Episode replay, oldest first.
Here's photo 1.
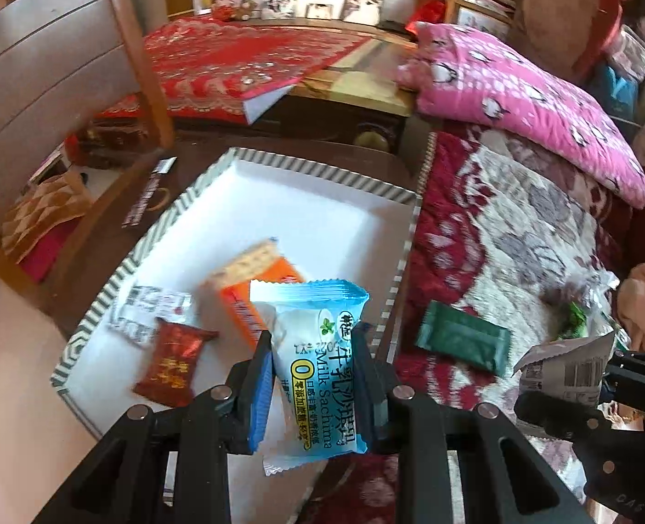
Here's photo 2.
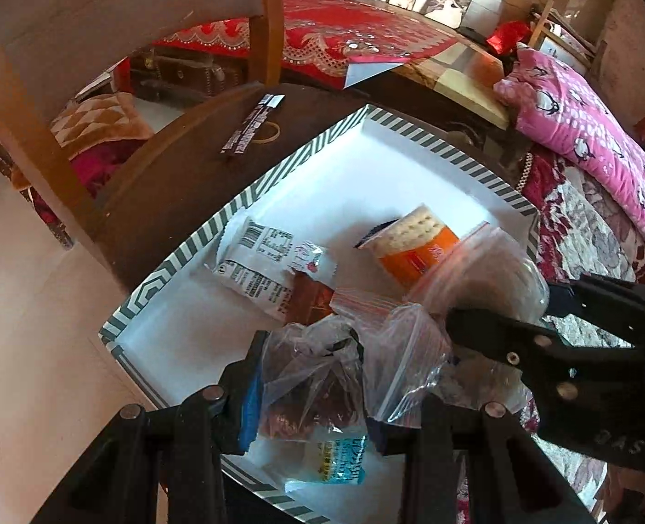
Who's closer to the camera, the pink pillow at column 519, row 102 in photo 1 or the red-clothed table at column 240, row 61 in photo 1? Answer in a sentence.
That's the pink pillow.
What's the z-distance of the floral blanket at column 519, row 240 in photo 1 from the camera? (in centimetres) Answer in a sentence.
Its depth is about 30.7 cm.
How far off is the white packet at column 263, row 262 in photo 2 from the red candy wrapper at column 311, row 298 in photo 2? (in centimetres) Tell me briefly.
Approximately 4.1 cm.
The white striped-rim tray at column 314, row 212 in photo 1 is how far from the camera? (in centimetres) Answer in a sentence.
It's 29.4 cm away.
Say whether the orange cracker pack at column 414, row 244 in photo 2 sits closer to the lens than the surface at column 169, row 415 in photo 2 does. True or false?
False.
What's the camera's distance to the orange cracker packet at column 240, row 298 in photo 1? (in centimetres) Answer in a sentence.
The camera is 19.0 cm from the orange cracker packet at column 240, row 298 in photo 1.
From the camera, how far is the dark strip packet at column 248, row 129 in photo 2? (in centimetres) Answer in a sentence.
It's roughly 26.6 cm from the lens.
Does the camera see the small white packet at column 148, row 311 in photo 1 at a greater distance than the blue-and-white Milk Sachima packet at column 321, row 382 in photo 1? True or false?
True.
